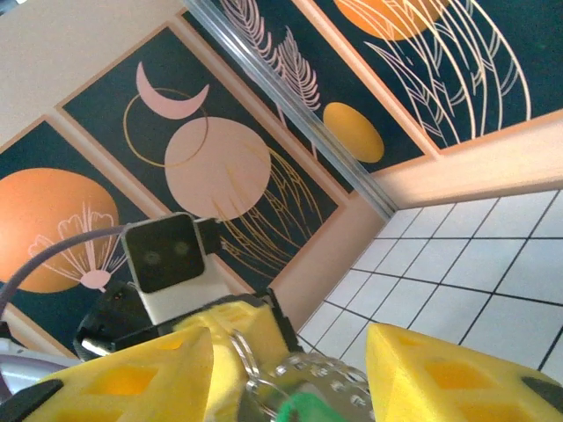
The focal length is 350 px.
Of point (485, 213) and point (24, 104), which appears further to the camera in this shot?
point (24, 104)

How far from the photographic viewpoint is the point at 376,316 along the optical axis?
0.620 meters

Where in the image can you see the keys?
(310, 385)

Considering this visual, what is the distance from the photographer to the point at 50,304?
715 millimetres

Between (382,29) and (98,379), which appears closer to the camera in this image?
(98,379)

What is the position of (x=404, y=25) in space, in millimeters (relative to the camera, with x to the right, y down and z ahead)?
(185, -284, 518)

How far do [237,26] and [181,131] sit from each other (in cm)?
28.1

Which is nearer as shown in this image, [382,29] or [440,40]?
[440,40]

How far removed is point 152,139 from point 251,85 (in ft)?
0.905

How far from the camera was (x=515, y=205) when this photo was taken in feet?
1.834

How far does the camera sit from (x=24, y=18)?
2.399 feet

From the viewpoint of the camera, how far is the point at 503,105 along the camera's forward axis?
0.501m

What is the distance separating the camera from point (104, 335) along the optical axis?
0.254 meters

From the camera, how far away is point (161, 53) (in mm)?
811

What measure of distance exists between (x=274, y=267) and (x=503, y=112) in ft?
1.846

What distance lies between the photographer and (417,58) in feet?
1.785

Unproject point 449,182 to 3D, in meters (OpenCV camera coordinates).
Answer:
(0.347, -0.066, 0.710)

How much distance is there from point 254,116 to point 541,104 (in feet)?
1.926
